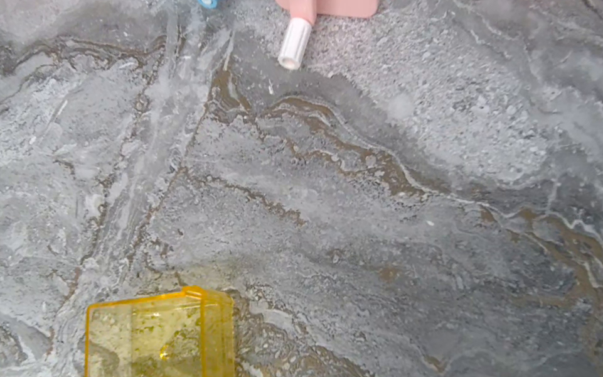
What's the depth to the surface at (444, 172)?

7.7 in

What's the depth to the surface at (127, 245)?

8.5 in

What's the depth to the surface at (248, 320)?

7.6 in

What's the depth to the surface at (162, 131)?

9.2 in

What's the depth to the surface at (536, 295)?

6.9 in

What's the depth to the surface at (160, 267)?

8.2 in

From the camera's point of view, is the surface at (546, 295) more than 4.4 in away? True or false?

true

Let me check the distance from the surface at (536, 295) to the surface at (248, 320).

4.8 in

